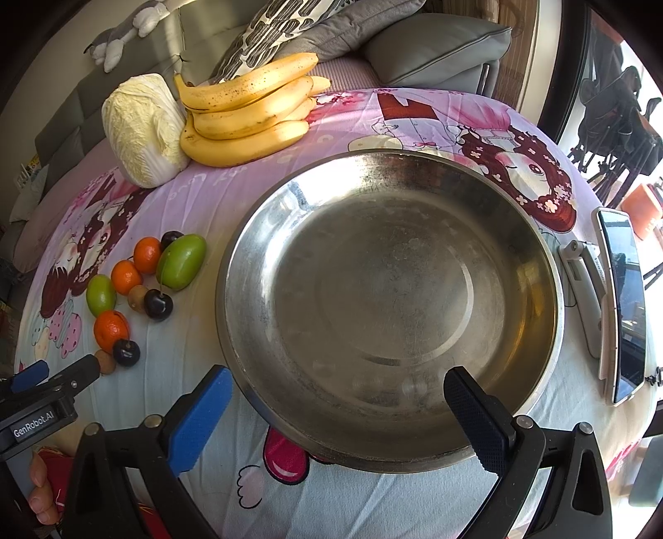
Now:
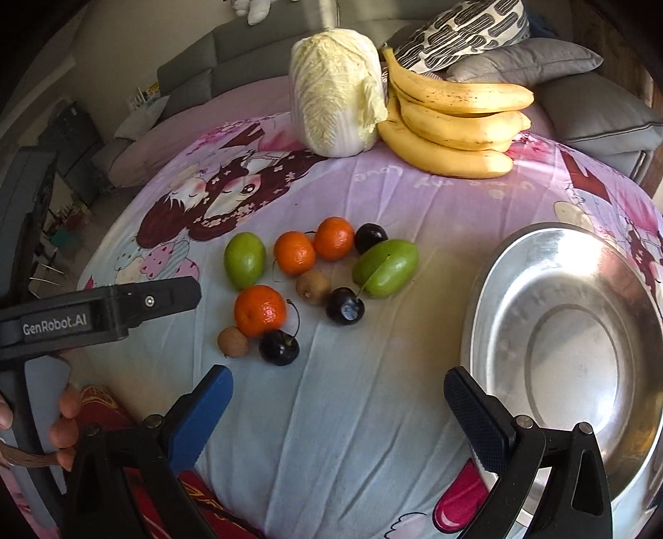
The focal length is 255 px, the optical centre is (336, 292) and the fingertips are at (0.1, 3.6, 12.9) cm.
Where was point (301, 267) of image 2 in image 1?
[128, 286]
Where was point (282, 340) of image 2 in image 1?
[123, 346]
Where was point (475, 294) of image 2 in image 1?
[229, 255]
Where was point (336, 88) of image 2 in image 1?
[135, 131]
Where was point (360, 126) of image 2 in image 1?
[161, 153]
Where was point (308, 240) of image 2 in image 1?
[130, 263]
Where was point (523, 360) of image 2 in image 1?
[313, 296]
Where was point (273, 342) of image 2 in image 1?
[118, 349]
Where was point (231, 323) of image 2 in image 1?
[97, 348]
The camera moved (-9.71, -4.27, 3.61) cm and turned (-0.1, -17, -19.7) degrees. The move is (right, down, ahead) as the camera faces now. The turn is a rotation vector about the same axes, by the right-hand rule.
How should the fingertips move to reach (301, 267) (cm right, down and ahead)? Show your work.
Match in image 1: (128, 286)
Lens distortion: too large to triangulate
Estimated depth ≈ 20.2 cm
Right of the camera = (x - centre x) · depth / focal length = (301 - 336) · 20.2 / 255 = -2.8 cm
Down from the camera = (y - centre y) · depth / focal length = (267 - 292) · 20.2 / 255 = -2.0 cm
Offset = (right, down, depth) - fingertips = (-2.8, -2.0, 20.2) - (0.1, 3.6, 12.9) = (-2.9, -5.6, 7.3) cm
Is that point where the fingertips would close? no
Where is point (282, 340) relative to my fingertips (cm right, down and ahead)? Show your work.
Match in image 1: (123, 346)
Lens distortion: too large to triangulate
Estimated depth ≈ 16.8 cm
Right of the camera = (x - centre x) · depth / focal length = (282 - 336) · 16.8 / 255 = -3.6 cm
Down from the camera = (y - centre y) · depth / focal length = (340 - 292) · 16.8 / 255 = 3.2 cm
Offset = (right, down, depth) - fingertips = (-3.6, 3.2, 16.8) - (0.1, 3.6, 12.9) = (-3.7, -0.4, 3.9) cm
Is that point where the fingertips would close? no
